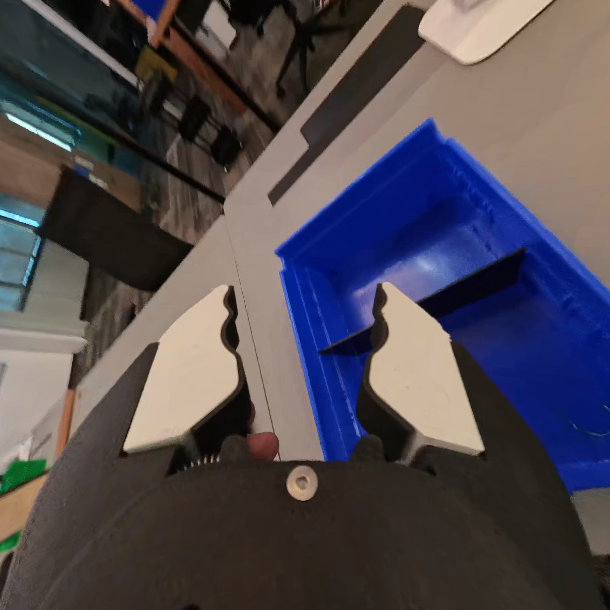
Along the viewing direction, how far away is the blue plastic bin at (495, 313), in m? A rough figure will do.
about 0.25 m

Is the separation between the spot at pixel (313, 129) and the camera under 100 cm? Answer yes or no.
yes

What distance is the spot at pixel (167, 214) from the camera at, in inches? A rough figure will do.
about 121 in

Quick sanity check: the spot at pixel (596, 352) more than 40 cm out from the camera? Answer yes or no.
no

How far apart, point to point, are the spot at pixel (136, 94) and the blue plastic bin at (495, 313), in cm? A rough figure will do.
about 552 cm

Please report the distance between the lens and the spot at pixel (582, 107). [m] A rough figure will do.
about 0.25 m

